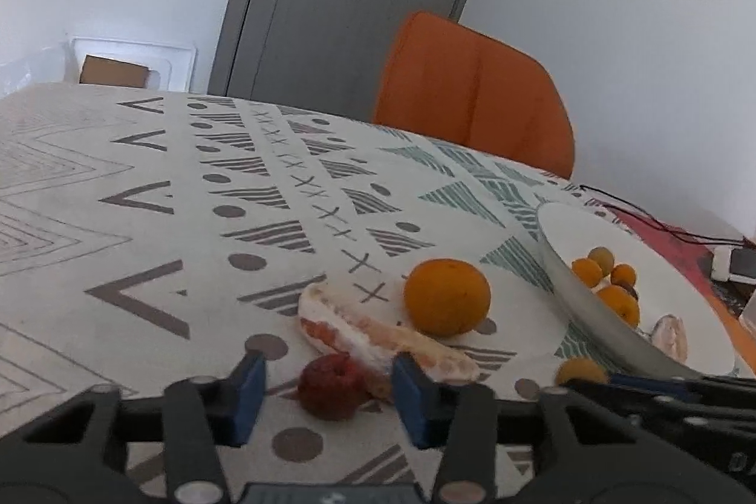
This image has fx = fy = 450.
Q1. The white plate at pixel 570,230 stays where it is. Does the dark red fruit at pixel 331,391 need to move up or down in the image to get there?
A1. Up.

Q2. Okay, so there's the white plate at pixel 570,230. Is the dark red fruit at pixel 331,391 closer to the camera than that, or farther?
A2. Closer.

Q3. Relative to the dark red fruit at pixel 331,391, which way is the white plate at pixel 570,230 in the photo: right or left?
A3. Right.

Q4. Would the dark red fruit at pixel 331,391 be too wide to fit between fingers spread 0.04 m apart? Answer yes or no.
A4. No.

